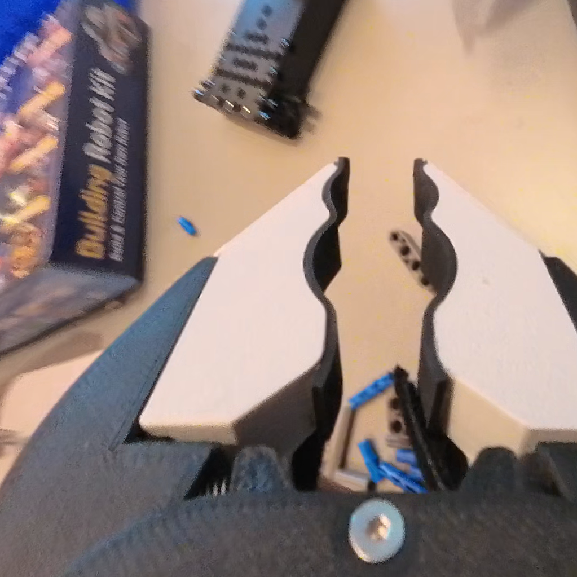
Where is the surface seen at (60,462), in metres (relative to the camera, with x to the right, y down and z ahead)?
(-0.028, 0.021, 0.071)

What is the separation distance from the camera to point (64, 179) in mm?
303

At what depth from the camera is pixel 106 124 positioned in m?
0.331

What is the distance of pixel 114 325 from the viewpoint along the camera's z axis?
34.3 cm

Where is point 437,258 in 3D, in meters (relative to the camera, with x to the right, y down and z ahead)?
(0.033, -0.007, 0.095)

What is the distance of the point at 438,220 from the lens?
9.9cm

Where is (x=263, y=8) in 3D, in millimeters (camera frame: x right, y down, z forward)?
(-13, -159, 242)

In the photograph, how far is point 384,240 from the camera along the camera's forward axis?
201 millimetres

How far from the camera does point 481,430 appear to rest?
6.6 centimetres

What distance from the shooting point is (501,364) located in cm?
6.9

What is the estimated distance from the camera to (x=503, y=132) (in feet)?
0.540

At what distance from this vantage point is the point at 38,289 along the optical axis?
1.040ft
